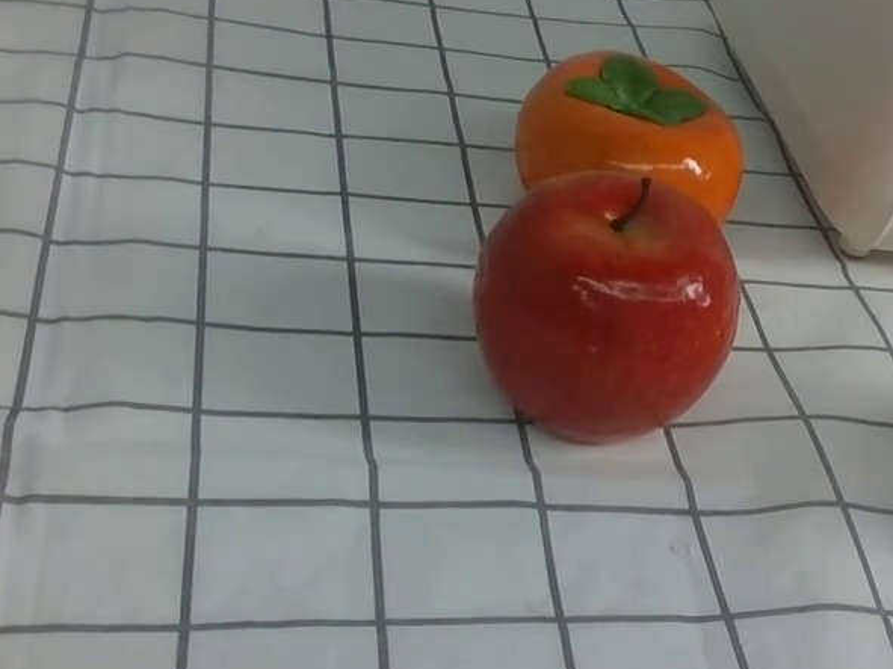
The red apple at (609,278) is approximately 76 millimetres in width.
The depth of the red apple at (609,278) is 369 millimetres.
